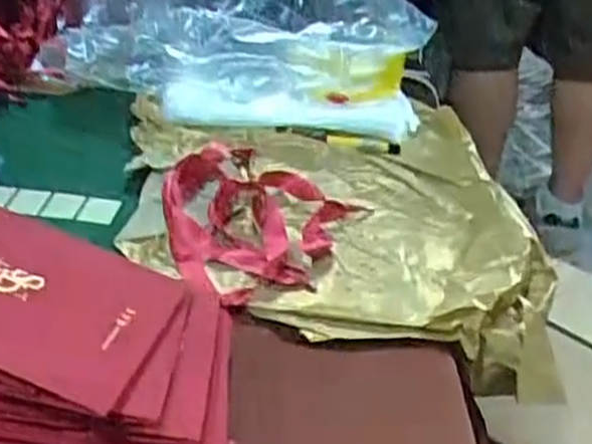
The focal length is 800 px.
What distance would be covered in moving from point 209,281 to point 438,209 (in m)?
0.223

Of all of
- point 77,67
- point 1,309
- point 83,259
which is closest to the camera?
point 1,309

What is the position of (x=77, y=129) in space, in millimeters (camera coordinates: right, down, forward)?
(-220, -94, 797)

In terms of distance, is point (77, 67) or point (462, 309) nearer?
point (462, 309)

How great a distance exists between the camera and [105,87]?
0.807m

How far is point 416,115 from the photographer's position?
880 mm

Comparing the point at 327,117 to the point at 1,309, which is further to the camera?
the point at 327,117

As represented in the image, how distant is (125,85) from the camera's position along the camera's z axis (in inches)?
31.20

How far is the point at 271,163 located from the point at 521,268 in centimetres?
24.9

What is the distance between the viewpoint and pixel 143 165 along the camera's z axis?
27.38 inches

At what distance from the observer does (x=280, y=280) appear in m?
0.597

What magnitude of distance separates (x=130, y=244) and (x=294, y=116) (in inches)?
10.79

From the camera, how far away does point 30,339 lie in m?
0.451

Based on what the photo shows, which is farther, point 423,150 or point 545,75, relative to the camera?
point 545,75

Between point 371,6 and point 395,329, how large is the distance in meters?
0.508

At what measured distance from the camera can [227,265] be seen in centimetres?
60.7

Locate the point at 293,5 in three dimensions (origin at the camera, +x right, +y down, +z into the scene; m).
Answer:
(-0.002, -0.249, 0.916)

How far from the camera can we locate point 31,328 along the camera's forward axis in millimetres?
450

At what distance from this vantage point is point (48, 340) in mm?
455

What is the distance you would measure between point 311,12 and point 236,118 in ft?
0.590

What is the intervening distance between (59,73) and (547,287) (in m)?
0.533

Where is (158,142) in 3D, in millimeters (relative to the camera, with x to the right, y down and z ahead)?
(-131, -76, 754)

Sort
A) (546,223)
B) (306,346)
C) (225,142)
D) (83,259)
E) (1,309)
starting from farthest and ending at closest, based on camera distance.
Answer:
(546,223), (225,142), (306,346), (83,259), (1,309)
